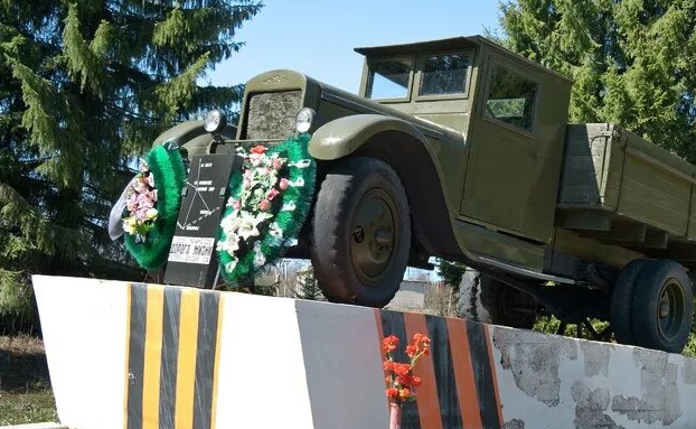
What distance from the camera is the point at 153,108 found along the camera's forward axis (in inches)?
416

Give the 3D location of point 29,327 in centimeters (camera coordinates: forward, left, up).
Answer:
(1097, 397, -141)

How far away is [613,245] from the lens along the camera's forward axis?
7.64 metres

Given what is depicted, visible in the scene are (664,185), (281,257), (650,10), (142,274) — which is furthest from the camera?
(650,10)

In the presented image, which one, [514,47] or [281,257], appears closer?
[281,257]

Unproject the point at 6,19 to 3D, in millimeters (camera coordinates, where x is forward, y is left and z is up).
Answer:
(10191, 3958, 2257)

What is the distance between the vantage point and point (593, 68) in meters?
14.0

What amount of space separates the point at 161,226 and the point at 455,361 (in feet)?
6.52

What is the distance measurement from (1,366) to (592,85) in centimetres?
935

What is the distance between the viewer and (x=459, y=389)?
4850 mm

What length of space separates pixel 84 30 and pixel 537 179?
6429mm

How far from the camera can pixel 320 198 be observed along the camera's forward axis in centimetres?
478

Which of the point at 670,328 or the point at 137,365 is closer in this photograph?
the point at 137,365

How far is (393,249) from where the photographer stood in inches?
202

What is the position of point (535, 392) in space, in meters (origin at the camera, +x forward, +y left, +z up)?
(5.39, -1.18, -1.12)

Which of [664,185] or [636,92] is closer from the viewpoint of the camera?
[664,185]

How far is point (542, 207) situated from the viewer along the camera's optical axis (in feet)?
21.8

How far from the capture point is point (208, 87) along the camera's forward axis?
1101 centimetres

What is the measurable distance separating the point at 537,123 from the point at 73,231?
19.0 ft

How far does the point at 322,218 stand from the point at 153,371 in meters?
1.31

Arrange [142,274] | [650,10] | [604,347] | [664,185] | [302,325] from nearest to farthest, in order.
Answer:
1. [302,325]
2. [604,347]
3. [664,185]
4. [142,274]
5. [650,10]

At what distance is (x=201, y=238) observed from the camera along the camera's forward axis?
16.6 ft

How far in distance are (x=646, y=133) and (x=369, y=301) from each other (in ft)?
29.2
